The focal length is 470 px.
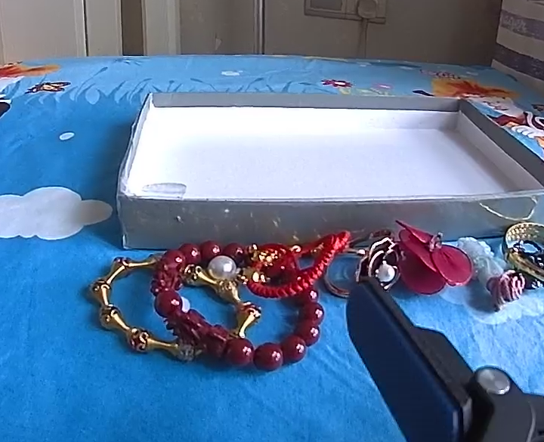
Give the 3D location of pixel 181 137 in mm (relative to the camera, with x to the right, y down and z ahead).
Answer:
(-70, -66, 355)

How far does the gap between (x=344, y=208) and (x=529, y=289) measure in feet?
0.404

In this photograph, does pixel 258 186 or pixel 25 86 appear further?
pixel 25 86

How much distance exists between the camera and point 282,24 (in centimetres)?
92.1

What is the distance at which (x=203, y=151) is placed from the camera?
342mm

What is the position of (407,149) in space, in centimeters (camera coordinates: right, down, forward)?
(11.6, -5.6, 37.9)

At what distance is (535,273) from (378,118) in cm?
21.9

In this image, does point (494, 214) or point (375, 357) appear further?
point (494, 214)

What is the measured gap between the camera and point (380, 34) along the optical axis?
0.930m

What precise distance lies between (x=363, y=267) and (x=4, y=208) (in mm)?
218

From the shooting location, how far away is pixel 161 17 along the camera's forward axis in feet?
2.794

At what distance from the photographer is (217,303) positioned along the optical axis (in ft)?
0.714

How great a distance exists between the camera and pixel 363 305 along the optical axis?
4.42 inches

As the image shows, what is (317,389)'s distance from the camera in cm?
18.1

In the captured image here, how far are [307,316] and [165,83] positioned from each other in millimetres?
371

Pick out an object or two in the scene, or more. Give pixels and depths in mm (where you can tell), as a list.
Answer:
- grey shallow box (337, 213): 244 mm
- red knotted cord (295, 270)
- red bead bracelet (235, 326)
- gold link bracelet (117, 323)
- gold bangle (541, 255)

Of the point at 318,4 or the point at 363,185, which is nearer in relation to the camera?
the point at 363,185

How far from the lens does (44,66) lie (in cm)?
50.9
